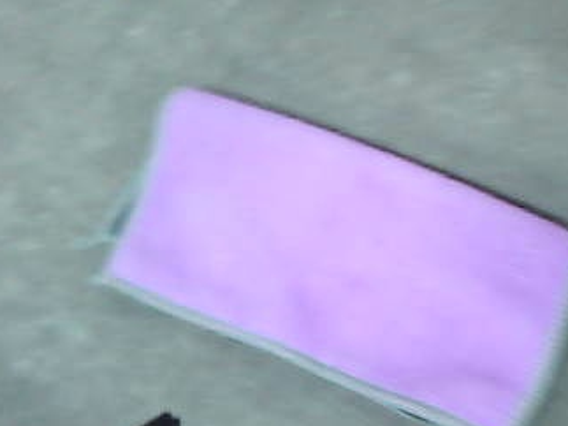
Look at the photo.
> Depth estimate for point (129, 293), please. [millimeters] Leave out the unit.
438
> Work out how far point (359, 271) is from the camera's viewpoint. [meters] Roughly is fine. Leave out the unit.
0.39
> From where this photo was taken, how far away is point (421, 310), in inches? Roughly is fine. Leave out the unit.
15
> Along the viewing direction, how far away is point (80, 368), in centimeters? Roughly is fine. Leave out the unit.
45
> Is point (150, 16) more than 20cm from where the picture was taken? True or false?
true
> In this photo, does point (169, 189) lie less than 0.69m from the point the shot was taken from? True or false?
true
